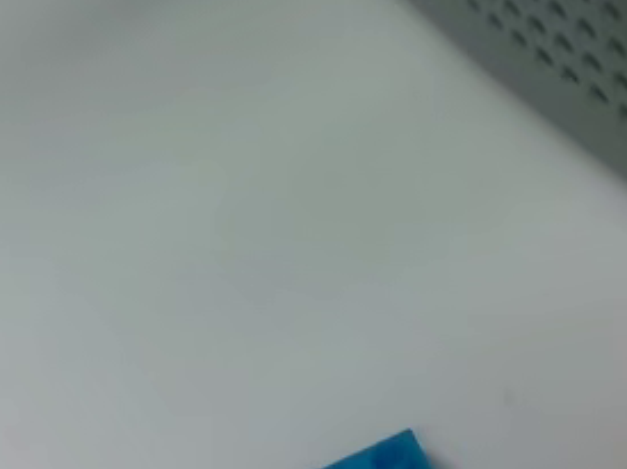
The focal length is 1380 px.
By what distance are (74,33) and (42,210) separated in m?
0.086

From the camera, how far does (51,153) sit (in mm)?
438

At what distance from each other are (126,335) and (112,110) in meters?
0.097

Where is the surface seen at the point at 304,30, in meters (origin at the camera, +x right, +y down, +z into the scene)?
(-0.003, -0.065, 0.441)

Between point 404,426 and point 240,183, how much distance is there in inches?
4.06

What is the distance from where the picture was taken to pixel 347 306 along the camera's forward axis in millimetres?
361

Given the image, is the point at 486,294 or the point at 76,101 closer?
the point at 486,294

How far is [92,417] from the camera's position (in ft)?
1.184

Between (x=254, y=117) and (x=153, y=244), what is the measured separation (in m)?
0.054

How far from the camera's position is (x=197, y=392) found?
14.04 inches

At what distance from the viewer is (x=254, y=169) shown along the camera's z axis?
15.96 inches

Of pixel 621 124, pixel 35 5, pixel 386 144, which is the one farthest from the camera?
pixel 35 5

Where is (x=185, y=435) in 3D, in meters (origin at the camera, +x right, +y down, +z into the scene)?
(-0.032, 0.051, 0.348)

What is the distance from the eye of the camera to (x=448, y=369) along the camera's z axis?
339 millimetres

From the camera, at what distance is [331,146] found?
0.402 meters

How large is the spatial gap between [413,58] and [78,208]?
11.1cm

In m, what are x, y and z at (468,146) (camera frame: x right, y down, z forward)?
(0.043, -0.024, 0.386)

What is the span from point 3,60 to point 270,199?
0.140 meters

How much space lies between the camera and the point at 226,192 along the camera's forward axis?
402mm

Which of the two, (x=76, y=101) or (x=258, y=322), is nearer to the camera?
(x=258, y=322)

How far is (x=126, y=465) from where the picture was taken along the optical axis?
348 millimetres

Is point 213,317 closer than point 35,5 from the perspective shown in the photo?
Yes

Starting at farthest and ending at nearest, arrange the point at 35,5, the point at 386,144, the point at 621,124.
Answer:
the point at 35,5
the point at 386,144
the point at 621,124
